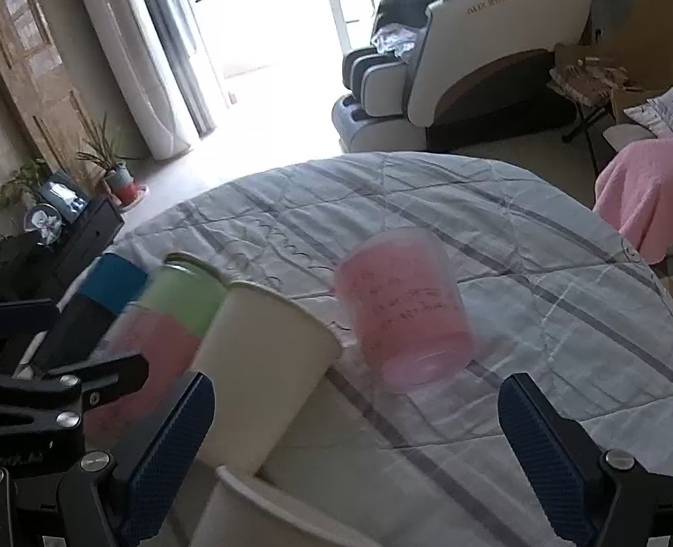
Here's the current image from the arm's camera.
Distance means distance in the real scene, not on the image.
Q1. Kindly provide the distance between pixel (x=284, y=107) and pixel (x=155, y=116).
A1. The straight-line distance between pixel (x=284, y=107) and pixel (x=155, y=116) is 0.85 meters.

Q2. Kindly provide the distance between pixel (x=69, y=210) and pixel (x=39, y=245).
A2. The straight-line distance between pixel (x=69, y=210) and pixel (x=39, y=245) is 0.29 meters.

Q3. Kindly provide the distance between pixel (x=457, y=302) and pixel (x=33, y=118).
A3. The straight-line distance between pixel (x=457, y=302) and pixel (x=33, y=118) is 2.24 meters.

Q4. Order pixel (x=33, y=118) and pixel (x=511, y=229) by distance to the camera: which is closest?
A4. For pixel (x=33, y=118) versus pixel (x=511, y=229), closer to the camera is pixel (x=511, y=229).

